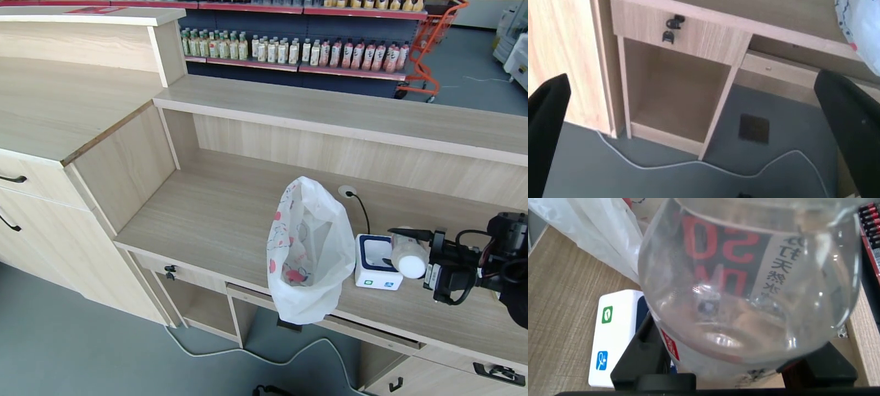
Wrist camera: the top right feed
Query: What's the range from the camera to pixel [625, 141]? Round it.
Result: Approximately 1.12 m.
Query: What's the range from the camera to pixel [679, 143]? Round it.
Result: Approximately 1.08 m.
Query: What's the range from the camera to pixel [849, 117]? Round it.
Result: Approximately 0.12 m.
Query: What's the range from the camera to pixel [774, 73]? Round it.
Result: Approximately 0.68 m.
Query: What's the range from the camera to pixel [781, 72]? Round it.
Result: Approximately 0.67 m.
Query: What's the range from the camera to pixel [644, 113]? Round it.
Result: Approximately 1.05 m.
